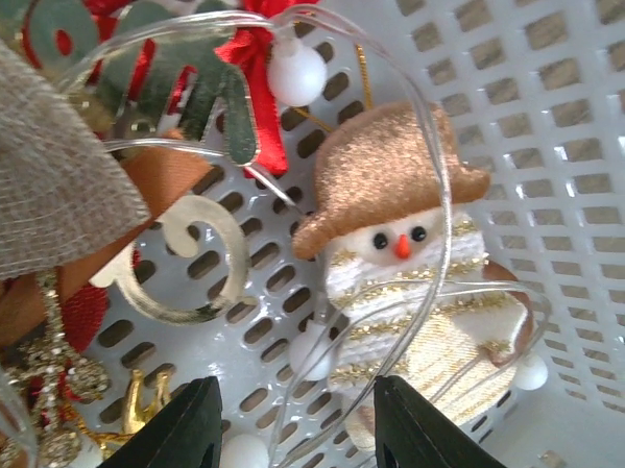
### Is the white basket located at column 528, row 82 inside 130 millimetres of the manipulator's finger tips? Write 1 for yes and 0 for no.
1

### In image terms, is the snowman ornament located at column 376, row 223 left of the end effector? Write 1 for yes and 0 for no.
0

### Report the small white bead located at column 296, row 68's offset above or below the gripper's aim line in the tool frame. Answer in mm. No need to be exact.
71 up

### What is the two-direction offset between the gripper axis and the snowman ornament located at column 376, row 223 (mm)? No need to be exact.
23 right / 29 up

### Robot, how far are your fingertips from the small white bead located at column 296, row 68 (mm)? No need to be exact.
82

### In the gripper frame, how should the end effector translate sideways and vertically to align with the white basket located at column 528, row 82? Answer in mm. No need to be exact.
57 right / 68 up

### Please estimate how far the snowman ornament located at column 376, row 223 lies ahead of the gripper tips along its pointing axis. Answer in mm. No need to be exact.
41

